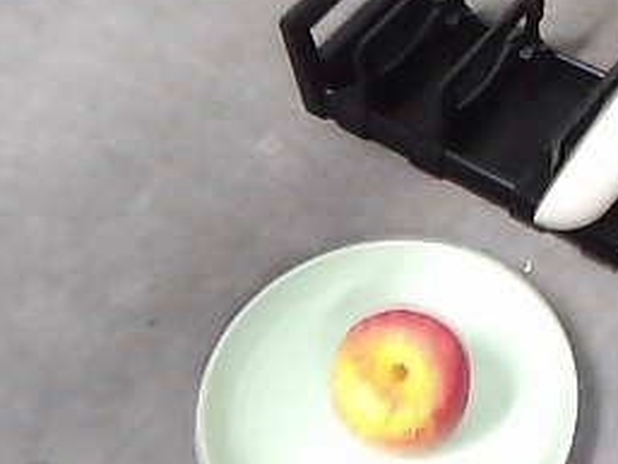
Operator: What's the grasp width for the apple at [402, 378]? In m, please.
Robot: Best guess: 0.067 m.
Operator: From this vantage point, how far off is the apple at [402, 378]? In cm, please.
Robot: Somewhere near 52.8 cm.
